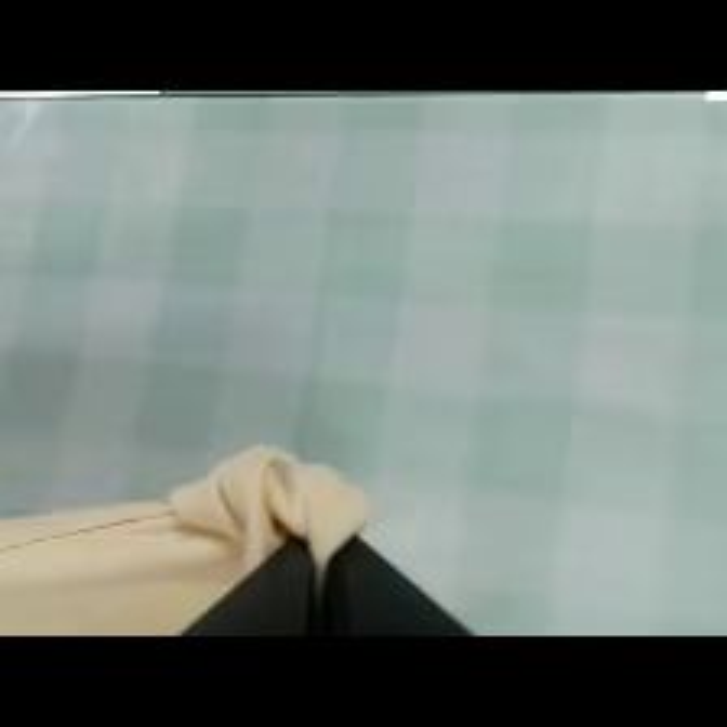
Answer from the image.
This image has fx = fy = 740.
The photo places the spot at (368, 170) at a depth of 334 mm.
By my estimate, the spot at (569, 332) is 298 mm from the camera.
Between the spot at (47, 397) and the spot at (452, 488), the object deeper in the scene is the spot at (47, 397).
By my estimate, the spot at (141, 472) is 337 mm from the camera.
